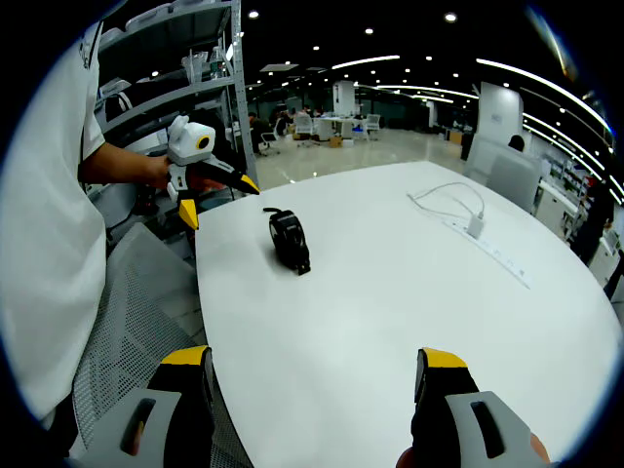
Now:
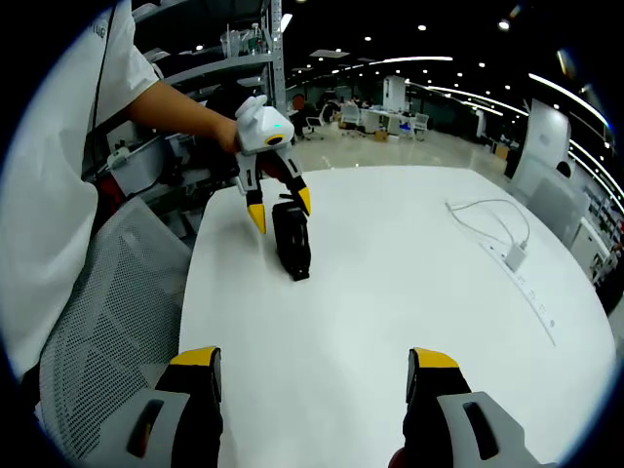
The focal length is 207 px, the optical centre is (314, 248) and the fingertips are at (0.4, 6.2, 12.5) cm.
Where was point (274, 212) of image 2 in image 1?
[271, 223]
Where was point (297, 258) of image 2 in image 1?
[298, 256]
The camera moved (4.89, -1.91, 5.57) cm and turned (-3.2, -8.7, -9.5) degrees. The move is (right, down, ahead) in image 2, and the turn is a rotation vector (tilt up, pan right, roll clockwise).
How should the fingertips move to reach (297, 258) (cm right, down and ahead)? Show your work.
Same point in image 1: (298, 256)
Lens distortion: small
Corrected for the turn = (298, 256) rotated by (3.2, 8.7, 9.5) degrees = (329, 244)
Parallax in x = 329 - 297 = 32 px
Pixels from centre = 329 - 314 = 15 px
Depth = (focal length × move right - pixels from centre × move ahead) / parallax = (207 × 4.89 - 15 × 5.57) / 32 = (1012.23 - 83.55) / 32 = 928.68 / 32 = 29.0 cm
Right of the camera = (x - centre x) × depth / focal length = (297 - 314) × 29.0 / 207 = -2.4 cm
Down from the camera = (y - centre y) × depth / focal length = (258 - 248) × 29.0 / 207 = 1.4 cm
Offset = (right, down, depth) - fingertips = (-2.4, 1.4, 29.0) - (0.4, 6.2, 12.5) = (-2.8, -4.8, 16.5) cm
Between the fingers? no
